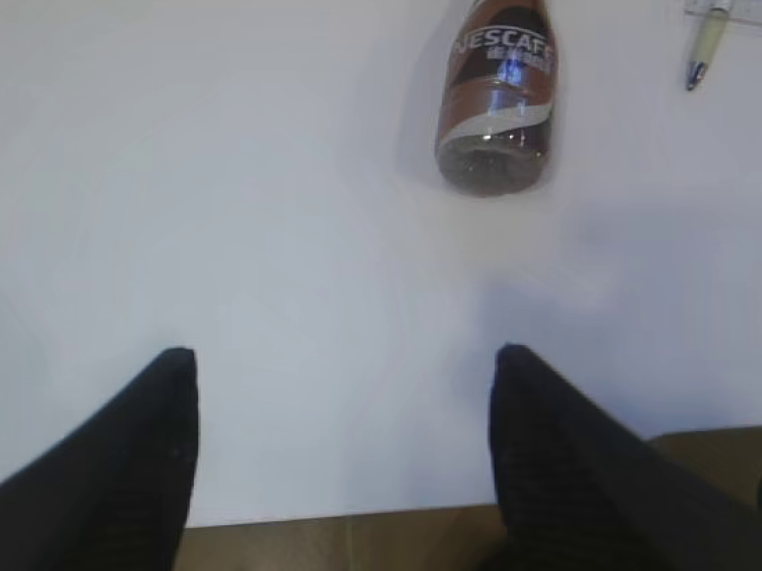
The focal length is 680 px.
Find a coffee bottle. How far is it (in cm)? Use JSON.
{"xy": [499, 64], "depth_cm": 34.2}
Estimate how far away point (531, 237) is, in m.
0.366
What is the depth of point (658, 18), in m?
0.413
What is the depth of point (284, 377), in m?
0.348
